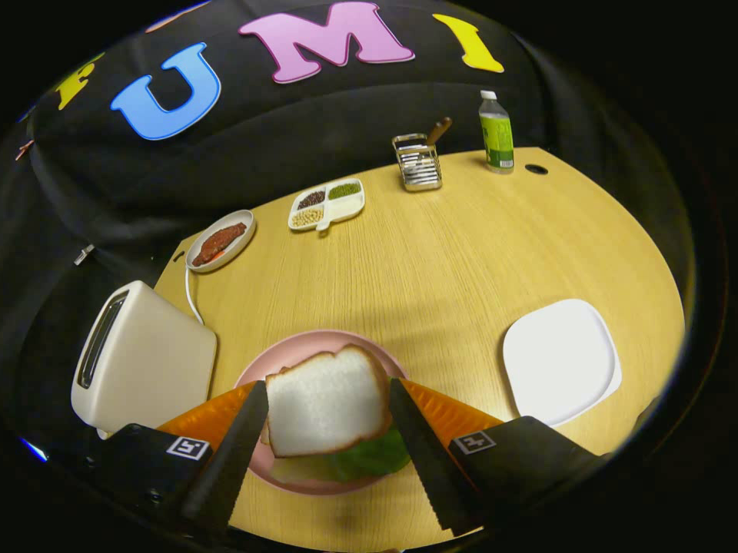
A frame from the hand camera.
Looking through the camera, the spot at (x=280, y=269) is about 401 mm away.
The depth of the pink plate seen at (x=293, y=349) is 264 mm.
From where the picture was taken, the spot at (x=443, y=174) is about 494 mm away.
The segment joining the pink plate seen at (x=293, y=349) and the spot at (x=213, y=153) has a length of 616 mm.
From the viewpoint, the spot at (x=213, y=153) is farther than the spot at (x=282, y=322) by approximately 178 mm.
Between the spot at (x=502, y=160) and the spot at (x=433, y=136), the more distant from the lens is the spot at (x=502, y=160).
The Euclidean distance from the spot at (x=282, y=322) to the spot at (x=502, y=160) measures 536 mm.
